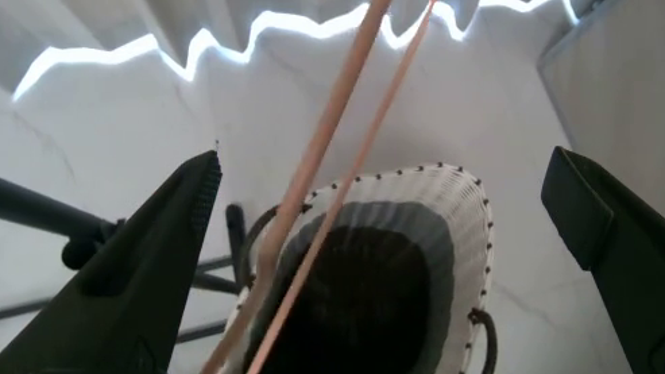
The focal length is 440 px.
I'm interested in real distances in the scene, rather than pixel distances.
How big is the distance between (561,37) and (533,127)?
11.72 inches

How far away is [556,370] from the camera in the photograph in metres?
1.013

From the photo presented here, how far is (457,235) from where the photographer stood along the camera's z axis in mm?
752

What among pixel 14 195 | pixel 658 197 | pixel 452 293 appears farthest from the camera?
pixel 658 197

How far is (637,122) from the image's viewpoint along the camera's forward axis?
0.969 meters

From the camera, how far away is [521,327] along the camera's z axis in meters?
1.036

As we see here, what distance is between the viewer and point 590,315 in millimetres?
1049

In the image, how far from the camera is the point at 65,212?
308mm

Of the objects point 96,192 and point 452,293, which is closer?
point 452,293

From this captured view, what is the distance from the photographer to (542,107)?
3.891ft

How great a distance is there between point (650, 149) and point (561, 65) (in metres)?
0.342

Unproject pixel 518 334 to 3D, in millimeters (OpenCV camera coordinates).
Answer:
(448, 354, 1031)

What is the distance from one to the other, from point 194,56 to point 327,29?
365 millimetres

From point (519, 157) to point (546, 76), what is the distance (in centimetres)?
27.1

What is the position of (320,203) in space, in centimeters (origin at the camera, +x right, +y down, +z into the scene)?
(-1.8, 2.5, 68.6)

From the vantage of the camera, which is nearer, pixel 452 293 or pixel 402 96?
pixel 452 293

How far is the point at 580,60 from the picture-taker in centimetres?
110.0

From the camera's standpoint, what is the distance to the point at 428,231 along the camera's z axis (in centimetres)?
85.0

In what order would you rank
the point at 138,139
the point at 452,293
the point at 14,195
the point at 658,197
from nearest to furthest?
the point at 14,195, the point at 452,293, the point at 658,197, the point at 138,139

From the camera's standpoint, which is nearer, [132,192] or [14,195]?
[14,195]

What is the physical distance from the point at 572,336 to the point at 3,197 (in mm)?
1157

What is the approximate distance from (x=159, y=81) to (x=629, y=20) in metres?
1.157

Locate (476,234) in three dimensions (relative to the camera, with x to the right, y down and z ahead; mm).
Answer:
(226, 74, 673)
